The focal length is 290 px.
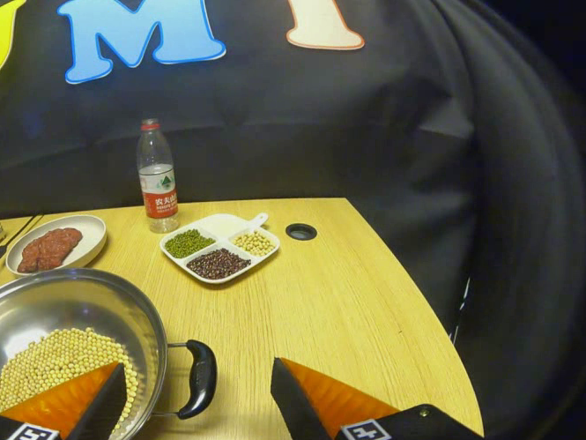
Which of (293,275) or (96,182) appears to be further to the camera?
(96,182)

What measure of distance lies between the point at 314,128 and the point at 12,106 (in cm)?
69.8

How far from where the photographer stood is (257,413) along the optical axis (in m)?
0.201

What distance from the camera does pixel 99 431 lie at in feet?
0.203

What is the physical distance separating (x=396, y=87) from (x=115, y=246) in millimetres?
698

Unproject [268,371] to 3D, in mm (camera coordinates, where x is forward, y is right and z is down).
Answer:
(248, -14, 171)

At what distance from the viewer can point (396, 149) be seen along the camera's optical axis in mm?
605

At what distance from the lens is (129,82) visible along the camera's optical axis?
0.446 meters

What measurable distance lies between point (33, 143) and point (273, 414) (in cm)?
74.5

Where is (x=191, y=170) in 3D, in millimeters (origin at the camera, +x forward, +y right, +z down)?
(566, -208, -123)

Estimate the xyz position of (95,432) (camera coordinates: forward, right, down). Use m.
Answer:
(0.059, -0.067, 0.095)

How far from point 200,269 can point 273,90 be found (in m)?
0.420

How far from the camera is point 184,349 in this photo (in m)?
0.256

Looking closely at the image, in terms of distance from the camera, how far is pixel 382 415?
85 mm

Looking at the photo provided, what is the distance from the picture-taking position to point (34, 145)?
0.428m

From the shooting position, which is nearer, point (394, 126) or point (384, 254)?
point (384, 254)

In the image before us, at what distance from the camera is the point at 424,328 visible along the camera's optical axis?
1.045ft

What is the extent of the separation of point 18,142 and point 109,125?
25.5 cm

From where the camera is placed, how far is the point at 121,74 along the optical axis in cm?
43.2

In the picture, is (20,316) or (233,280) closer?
(20,316)

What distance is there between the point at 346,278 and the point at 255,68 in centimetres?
46.6
